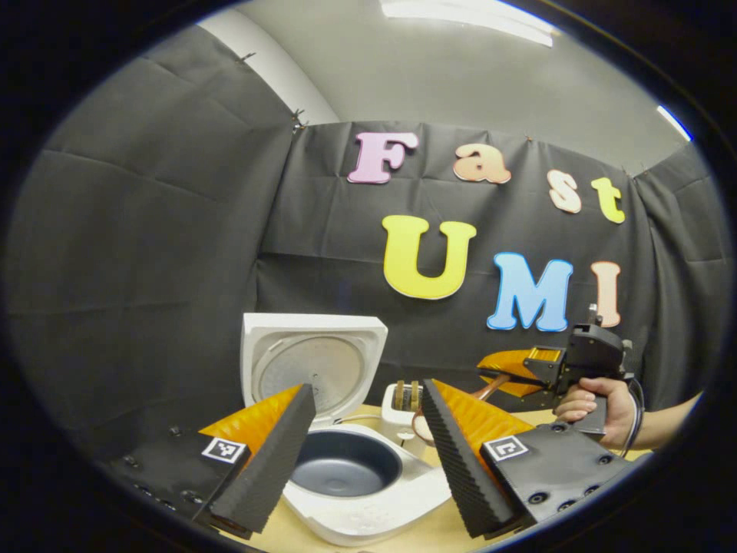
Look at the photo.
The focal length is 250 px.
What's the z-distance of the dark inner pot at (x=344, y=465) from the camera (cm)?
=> It's roughly 38.4 cm from the lens.
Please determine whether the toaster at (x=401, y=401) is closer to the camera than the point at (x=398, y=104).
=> Yes
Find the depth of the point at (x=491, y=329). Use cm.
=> Around 80.7 cm.
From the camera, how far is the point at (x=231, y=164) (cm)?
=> 75.0 cm.
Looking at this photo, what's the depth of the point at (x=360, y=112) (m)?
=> The camera is 2.295 m from the point at (x=360, y=112).
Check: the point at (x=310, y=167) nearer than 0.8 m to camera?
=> No
